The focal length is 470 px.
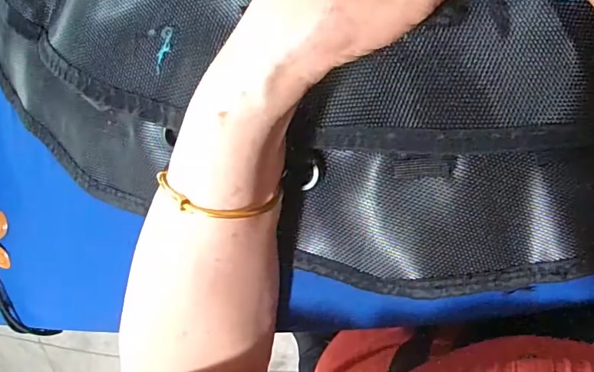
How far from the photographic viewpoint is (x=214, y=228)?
0.23 metres

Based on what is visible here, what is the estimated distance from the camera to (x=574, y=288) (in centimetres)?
23.9

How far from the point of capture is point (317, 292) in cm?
29.9

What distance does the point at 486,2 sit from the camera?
21.2 centimetres

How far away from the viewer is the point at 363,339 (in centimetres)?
38.9

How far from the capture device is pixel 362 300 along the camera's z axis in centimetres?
28.8

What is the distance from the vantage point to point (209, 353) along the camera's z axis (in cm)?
25.7

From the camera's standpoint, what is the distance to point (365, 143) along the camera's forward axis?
260mm

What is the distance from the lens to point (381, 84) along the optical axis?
0.812 ft
